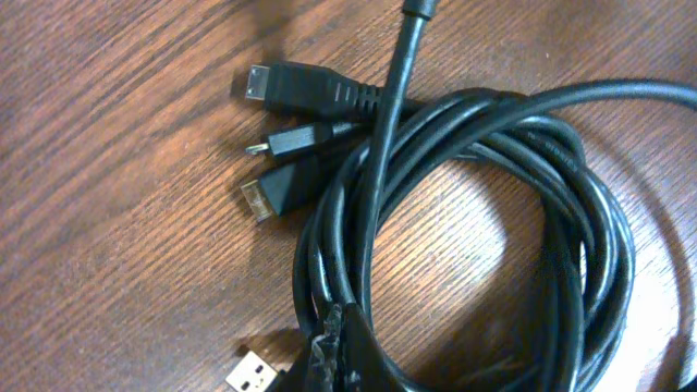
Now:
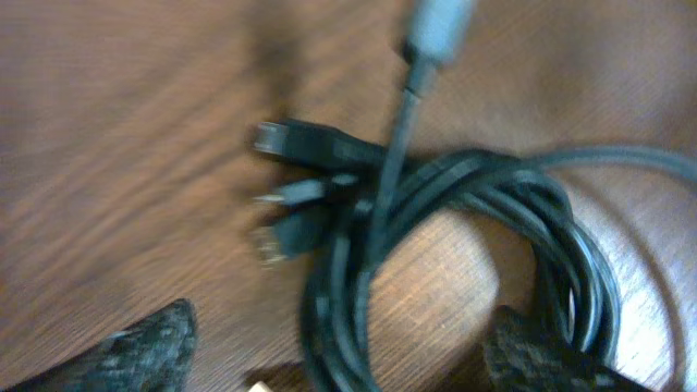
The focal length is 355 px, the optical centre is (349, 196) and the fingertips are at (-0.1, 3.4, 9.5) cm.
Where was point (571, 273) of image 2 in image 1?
[585, 225]
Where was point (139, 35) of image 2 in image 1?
out of view
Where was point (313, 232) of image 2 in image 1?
[306, 185]
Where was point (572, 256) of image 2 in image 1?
[587, 205]
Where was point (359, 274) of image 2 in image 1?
[358, 229]
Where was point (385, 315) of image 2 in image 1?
[388, 277]
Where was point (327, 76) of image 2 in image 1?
[318, 14]
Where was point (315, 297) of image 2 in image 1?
[311, 254]
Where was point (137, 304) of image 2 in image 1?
[115, 271]
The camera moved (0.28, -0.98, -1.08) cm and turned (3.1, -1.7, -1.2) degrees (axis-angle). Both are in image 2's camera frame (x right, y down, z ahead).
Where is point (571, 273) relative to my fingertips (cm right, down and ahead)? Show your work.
In image 1: (585, 225)
Lens distortion: small
Corrected for the turn = (585, 225) rotated by (-3.1, 1.7, 1.2) degrees = (601, 250)
Shift in x = 601 − 571 = 30 px
Pixels from centre = 601 − 349 = 252 px
Depth = (focal length × move right − pixels from centre × move ahead) ÷ shift = (355 × 0.28 − 252 × (-1.08)) ÷ 30 = (99.4 − (-272.16)) ÷ 30 = 371.56 ÷ 30 = 12.4 cm
Right of the camera = (x − centre x) × depth ÷ focal length = (571 − 349) × 12.4 ÷ 355 = 7.8 cm
Down from the camera = (y − centre y) × depth ÷ focal length = (273 − 196) × 12.4 ÷ 355 = 2.7 cm
From the fingertips = (right, down, depth) − fingertips = (7.8, 2.7, 12.4) − (-0.1, 3.4, 9.5) = (7.9, -0.7, 2.9) cm
Between the fingers? no
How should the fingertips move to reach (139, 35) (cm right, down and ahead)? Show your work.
In image 1: out of view, so can't triangulate
Depth ≈ 12.9 cm
Right of the camera ≈ -7.7 cm
Down from the camera ≈ -6.0 cm
From the fingertips = (right, down, depth) − fingertips = (-7.7, -6.0, 12.9) − (-0.1, 3.4, 9.5) = (-7.6, -9.4, 3.4) cm
Between the fingers? no
